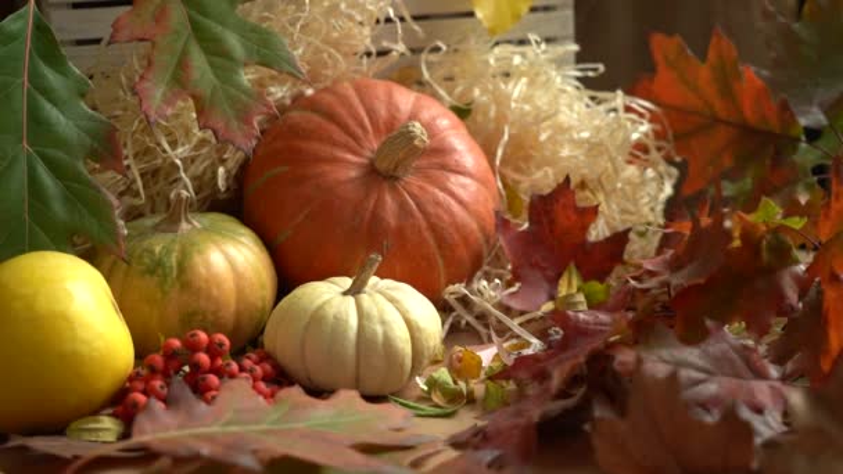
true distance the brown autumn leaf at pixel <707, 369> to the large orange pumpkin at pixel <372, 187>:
0.24 m.
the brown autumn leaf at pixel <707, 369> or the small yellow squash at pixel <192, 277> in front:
The brown autumn leaf.
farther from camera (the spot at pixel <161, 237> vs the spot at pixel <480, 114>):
The spot at pixel <480, 114>.
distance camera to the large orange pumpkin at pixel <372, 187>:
0.82 m.
